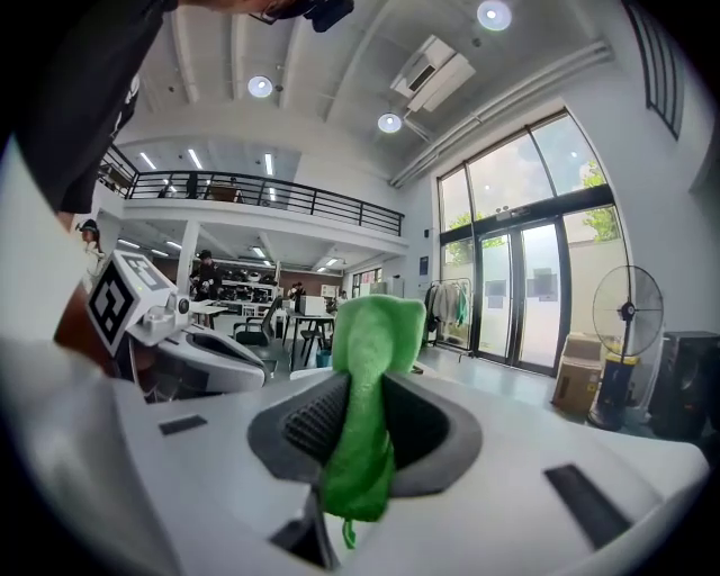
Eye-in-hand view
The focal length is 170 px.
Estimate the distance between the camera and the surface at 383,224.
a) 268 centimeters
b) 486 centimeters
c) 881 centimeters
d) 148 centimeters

b

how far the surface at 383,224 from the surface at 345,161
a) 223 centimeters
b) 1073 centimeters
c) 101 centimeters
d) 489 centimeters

a

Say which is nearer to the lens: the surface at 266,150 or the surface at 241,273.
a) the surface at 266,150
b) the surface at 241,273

b

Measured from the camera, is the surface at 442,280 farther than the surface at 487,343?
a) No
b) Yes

b

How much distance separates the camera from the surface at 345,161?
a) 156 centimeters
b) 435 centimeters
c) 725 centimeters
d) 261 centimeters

b

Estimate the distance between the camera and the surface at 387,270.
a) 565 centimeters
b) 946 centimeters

a

